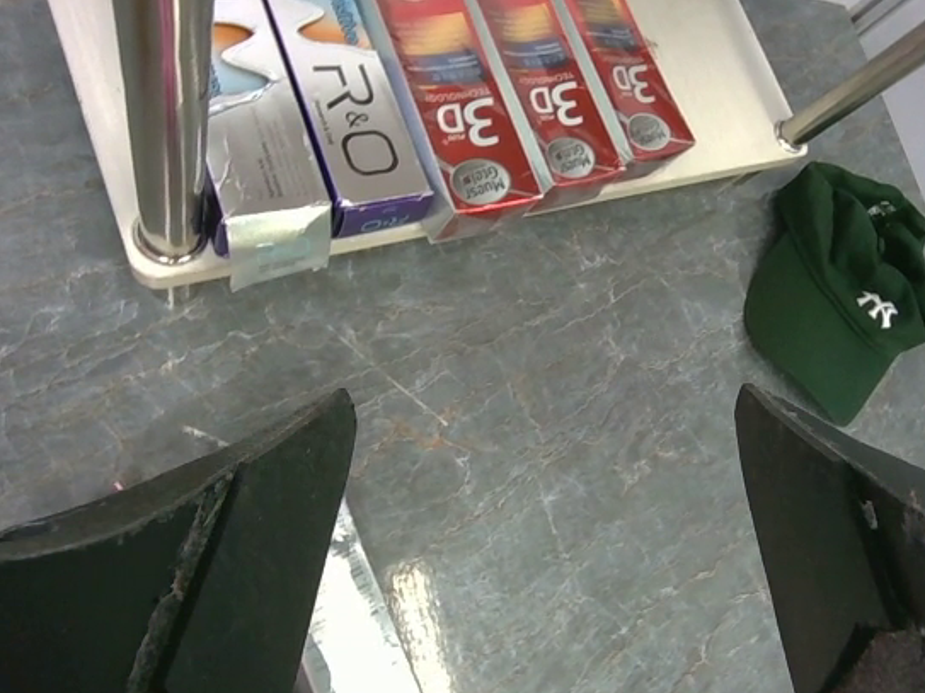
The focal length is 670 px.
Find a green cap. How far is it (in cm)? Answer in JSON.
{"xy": [838, 302], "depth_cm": 54.4}
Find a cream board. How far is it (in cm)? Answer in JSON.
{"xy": [695, 22], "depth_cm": 54.0}
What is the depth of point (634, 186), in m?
0.451
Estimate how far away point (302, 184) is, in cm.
29.9
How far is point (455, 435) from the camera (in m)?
0.410
